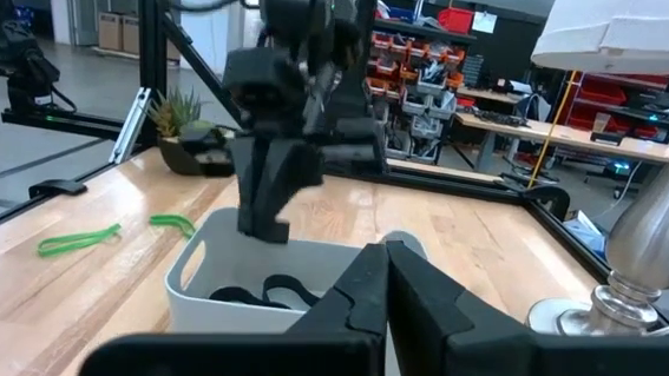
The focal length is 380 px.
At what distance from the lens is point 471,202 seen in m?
0.710

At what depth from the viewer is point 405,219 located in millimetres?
593

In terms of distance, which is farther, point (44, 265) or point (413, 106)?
point (413, 106)

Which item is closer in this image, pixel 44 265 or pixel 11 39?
pixel 44 265

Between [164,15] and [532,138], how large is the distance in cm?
205.4

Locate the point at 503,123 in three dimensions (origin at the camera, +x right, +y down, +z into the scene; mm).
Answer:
(1012, -389, 2247)

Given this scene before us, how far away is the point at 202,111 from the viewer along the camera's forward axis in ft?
2.313

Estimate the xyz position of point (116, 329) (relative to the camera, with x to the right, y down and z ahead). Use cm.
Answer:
(-17.7, 11.5, 31.4)

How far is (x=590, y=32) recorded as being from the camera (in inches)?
8.35

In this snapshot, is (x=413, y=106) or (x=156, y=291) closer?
(x=156, y=291)

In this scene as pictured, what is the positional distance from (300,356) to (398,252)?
0.062 m

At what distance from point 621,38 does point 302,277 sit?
31.3 cm

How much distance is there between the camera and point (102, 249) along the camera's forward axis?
0.409 meters

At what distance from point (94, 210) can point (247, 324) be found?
1.100 ft

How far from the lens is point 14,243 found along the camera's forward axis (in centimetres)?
39.7

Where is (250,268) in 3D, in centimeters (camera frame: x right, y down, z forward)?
(-8.2, 8.0, 38.1)

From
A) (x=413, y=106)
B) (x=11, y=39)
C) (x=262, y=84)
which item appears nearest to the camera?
(x=262, y=84)

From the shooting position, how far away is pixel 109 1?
4884mm

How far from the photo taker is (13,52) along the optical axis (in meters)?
0.665

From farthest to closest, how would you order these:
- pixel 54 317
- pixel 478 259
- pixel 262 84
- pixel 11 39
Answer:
1. pixel 11 39
2. pixel 478 259
3. pixel 54 317
4. pixel 262 84

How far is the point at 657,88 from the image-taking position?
3.354 metres

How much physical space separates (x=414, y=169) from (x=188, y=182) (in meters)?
0.439

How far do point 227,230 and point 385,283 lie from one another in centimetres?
30.1
